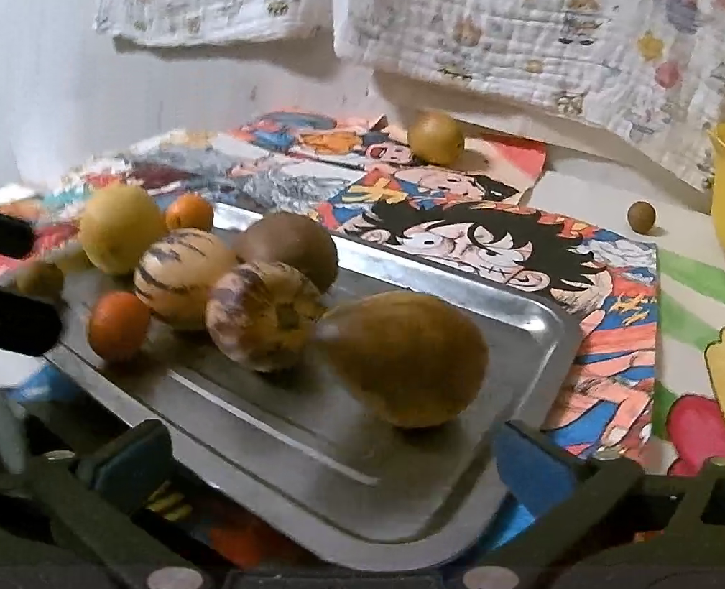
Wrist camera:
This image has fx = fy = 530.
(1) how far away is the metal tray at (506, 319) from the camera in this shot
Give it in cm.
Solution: 29.4 cm.
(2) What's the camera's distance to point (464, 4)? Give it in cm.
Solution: 49.8 cm.
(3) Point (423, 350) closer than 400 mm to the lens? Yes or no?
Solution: Yes.
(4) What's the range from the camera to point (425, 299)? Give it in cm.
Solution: 20.1 cm.
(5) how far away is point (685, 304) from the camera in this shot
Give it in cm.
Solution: 32.1 cm.
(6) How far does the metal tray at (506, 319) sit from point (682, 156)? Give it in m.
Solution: 0.322 m.
